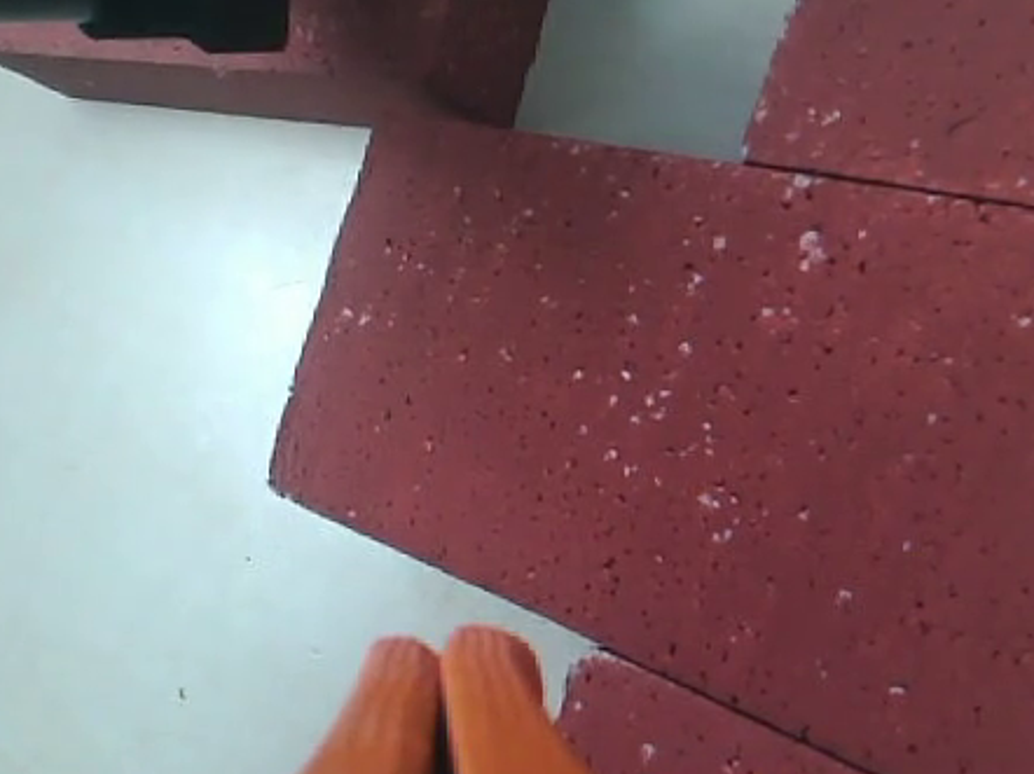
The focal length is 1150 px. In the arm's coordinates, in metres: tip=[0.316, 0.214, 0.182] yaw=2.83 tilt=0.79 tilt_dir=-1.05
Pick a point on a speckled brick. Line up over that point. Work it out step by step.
Speckled brick: at (845, 452)
Where the gripper would land: (861, 660)
Offset right in the picture ≈ -0.002 m
Offset up in the picture ≈ 0.043 m
Picture right, in the arm's axes = (cos(yaw), sin(yaw)) = (cos(2.83), sin(2.83)) = (-0.952, 0.307)
Picture up, in the arm's axes = (-sin(yaw), cos(yaw)) = (-0.307, -0.952)
Move = offset right × picture right + offset up × picture up = -0.002 × (-0.952, 0.307) + 0.043 × (-0.307, -0.952) = (-0.011, -0.042) m
New position = tip + move = (0.316, 0.214) + (-0.011, -0.042) = (0.305, 0.172) m
Distance to move = √((-0.011)² + (-0.042)²) = 0.043 m
Lined up before moving (within 0.02 m)? 0.043 ≥ 0.02, so no
